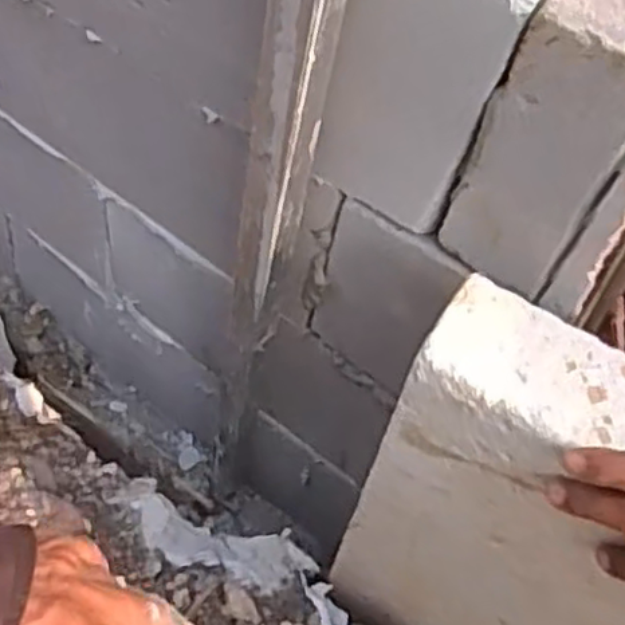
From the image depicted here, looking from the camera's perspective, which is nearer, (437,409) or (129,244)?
(437,409)

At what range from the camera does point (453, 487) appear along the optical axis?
22.84 inches

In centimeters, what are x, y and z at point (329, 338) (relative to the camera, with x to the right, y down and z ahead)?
(1.2, 2.0, 73.6)

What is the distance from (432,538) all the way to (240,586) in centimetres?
26.6

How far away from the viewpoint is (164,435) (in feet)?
3.540

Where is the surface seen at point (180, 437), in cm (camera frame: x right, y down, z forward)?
(-17.0, 15.5, 107.7)

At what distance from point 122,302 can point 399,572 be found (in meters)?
0.413

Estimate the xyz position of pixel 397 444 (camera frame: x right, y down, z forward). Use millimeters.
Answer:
(53, 83, 578)

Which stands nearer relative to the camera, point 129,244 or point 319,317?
point 319,317

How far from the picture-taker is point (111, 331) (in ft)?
3.527

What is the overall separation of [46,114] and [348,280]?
33.6 centimetres

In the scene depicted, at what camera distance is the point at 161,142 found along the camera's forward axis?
0.686m

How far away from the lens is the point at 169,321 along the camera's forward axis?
0.911 m

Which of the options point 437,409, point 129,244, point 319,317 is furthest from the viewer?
point 129,244

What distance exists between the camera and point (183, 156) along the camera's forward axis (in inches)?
26.94

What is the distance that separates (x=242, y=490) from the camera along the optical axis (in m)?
1.064

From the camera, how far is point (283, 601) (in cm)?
82.9

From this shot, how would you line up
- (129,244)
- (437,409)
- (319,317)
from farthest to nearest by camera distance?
(129,244)
(319,317)
(437,409)

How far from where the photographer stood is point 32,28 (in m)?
0.661

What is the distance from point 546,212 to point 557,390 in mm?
97

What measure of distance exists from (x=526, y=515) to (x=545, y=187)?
205 millimetres

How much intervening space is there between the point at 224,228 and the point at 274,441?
1.011ft
